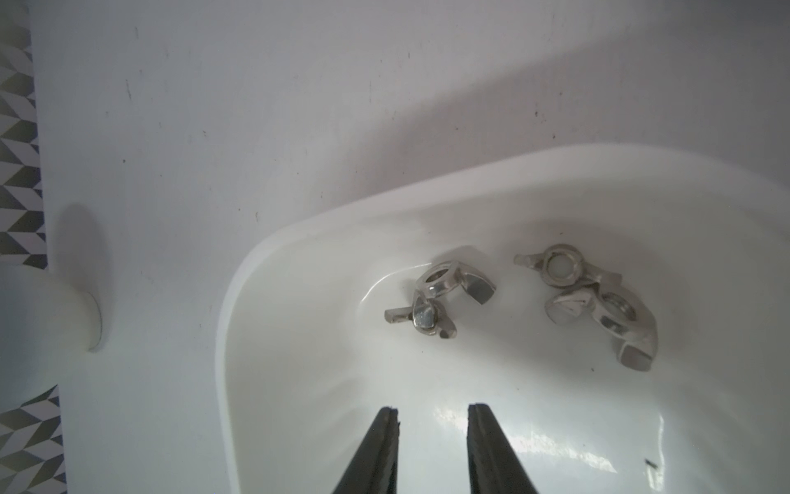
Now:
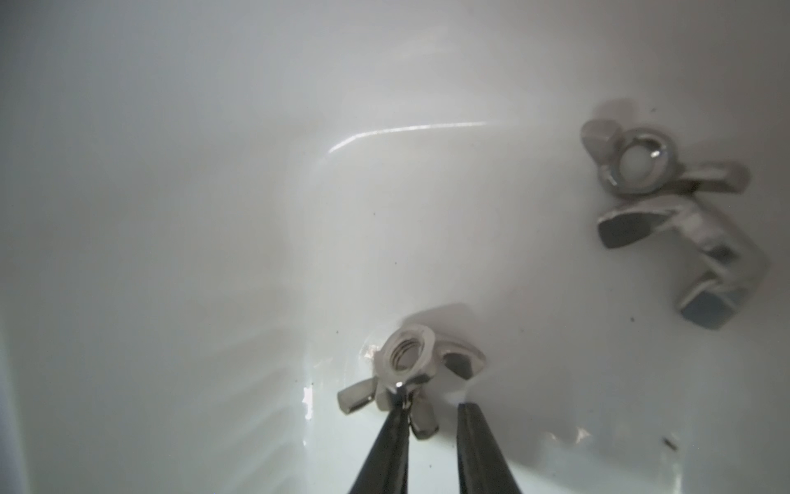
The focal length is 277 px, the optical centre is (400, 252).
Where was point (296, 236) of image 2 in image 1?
[346, 336]
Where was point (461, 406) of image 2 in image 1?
on the gripper
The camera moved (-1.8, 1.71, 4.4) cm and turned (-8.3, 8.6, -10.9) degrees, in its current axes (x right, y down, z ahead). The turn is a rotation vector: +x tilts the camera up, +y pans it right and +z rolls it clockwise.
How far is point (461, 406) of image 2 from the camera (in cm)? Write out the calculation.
Match in image 1: it moves with the camera, so can't triangulate
Depth ≈ 8.4 cm
